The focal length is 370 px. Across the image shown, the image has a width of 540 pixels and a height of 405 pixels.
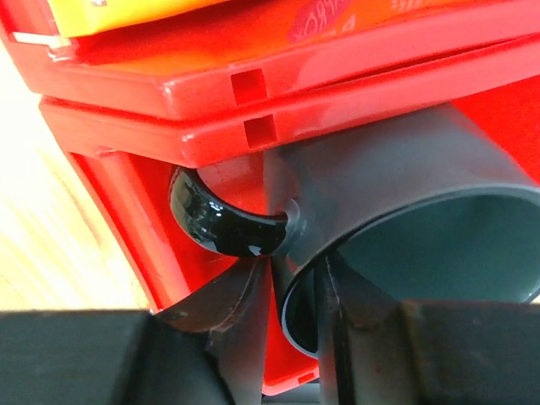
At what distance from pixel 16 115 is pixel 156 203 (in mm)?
70

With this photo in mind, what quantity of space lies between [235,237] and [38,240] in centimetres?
12.0

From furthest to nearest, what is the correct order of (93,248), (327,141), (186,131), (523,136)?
(93,248)
(523,136)
(327,141)
(186,131)

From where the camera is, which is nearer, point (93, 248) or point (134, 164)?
point (134, 164)

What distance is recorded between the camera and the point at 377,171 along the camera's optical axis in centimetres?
9.3

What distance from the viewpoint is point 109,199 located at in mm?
126

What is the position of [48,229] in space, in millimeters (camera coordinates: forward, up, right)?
(170, -12, -100)

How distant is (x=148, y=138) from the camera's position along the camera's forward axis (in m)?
0.085

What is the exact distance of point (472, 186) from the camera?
0.085 m

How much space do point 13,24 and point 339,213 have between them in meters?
0.096

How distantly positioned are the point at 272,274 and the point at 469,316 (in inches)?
3.28

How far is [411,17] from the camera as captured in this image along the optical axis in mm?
82

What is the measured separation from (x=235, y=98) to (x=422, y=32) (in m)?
0.046

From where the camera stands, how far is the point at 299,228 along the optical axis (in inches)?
3.98

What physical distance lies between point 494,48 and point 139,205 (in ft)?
0.364

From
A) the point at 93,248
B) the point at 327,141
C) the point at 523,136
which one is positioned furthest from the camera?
the point at 93,248

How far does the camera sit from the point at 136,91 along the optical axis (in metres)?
0.080

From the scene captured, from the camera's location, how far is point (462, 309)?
0.108 ft

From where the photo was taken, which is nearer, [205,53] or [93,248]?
[205,53]

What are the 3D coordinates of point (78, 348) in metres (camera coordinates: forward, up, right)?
(0.033, -0.013, -0.017)

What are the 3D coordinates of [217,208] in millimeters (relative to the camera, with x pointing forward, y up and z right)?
(95, -2, -13)

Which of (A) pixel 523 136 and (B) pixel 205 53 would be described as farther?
(A) pixel 523 136

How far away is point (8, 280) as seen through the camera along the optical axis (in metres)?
0.179
